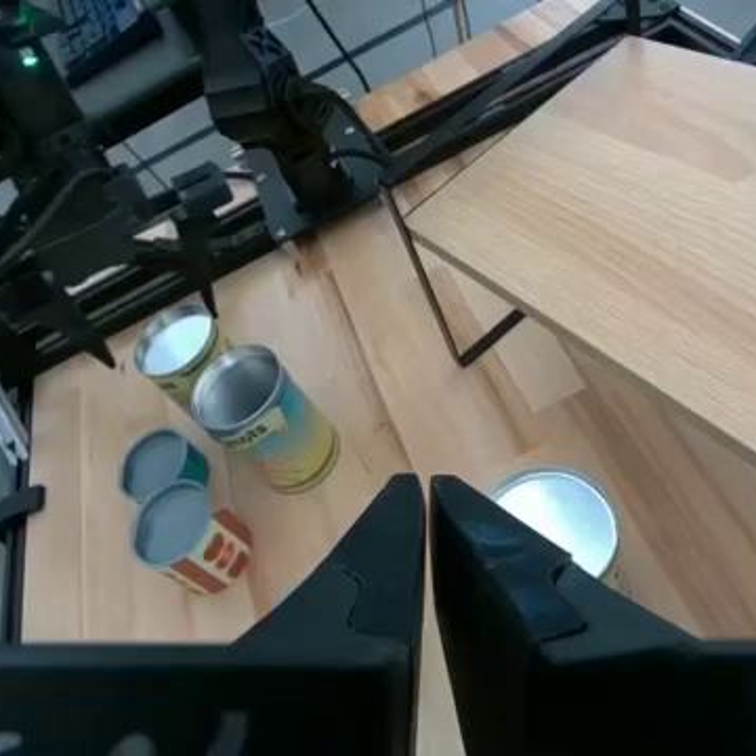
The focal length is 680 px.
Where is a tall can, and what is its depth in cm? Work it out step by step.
Location: (183, 343)
Edges: (157, 383), (204, 309)
Span in pixels = √((204 - 157)² + (383 - 309)²) = 88 px
Physical span ≈ 6.6 cm
Depth = focal length × physical span / span in pixels = 680 × 6.6 / 88 = 51.0 cm
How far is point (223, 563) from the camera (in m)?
0.474
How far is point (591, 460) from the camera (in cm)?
44.2
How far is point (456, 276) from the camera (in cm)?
57.9
